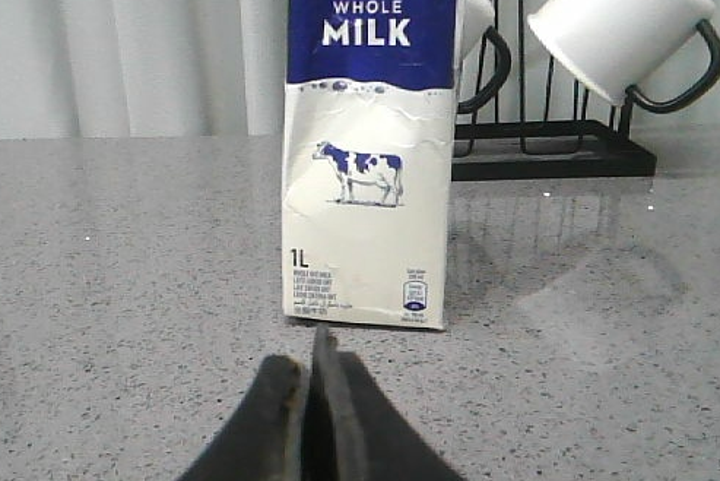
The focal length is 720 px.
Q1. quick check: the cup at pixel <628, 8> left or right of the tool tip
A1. right

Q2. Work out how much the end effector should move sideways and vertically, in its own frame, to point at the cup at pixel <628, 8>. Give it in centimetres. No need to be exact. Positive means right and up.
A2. 21, 5

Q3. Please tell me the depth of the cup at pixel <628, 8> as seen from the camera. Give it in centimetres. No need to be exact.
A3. 46

